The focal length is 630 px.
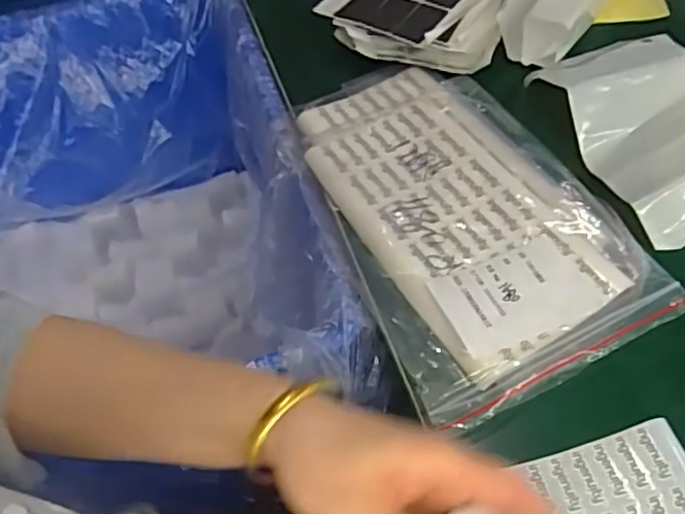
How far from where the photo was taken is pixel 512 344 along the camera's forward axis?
40.0 centimetres

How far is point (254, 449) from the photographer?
0.965 feet

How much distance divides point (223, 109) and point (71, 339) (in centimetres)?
51.0

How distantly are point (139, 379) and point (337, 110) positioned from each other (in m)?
0.33

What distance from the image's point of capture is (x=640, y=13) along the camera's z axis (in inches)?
23.59

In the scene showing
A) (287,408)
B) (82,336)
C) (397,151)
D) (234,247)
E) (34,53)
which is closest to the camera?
(287,408)

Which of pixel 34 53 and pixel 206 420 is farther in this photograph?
pixel 34 53

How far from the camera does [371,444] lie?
0.27 metres

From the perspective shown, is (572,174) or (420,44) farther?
(420,44)

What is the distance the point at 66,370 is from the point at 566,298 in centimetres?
31.1

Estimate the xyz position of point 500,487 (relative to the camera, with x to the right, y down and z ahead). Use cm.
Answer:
(7.0, 10.3, 26.1)

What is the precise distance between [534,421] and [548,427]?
0.033 feet

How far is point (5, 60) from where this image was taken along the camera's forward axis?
804mm

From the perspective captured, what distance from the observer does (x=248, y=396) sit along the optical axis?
305mm

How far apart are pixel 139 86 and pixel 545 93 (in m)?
0.49

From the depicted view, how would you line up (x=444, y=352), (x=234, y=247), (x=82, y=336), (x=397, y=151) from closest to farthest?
(x=82, y=336)
(x=444, y=352)
(x=397, y=151)
(x=234, y=247)

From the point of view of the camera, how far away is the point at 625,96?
1.664 ft

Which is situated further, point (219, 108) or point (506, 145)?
point (219, 108)

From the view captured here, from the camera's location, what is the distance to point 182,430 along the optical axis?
0.33 metres

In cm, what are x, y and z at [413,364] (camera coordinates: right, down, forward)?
(5.0, 7.4, 41.8)

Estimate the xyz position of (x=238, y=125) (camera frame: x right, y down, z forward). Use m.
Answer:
(-0.111, -0.144, 0.770)

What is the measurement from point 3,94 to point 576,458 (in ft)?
2.47

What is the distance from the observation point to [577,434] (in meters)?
0.37
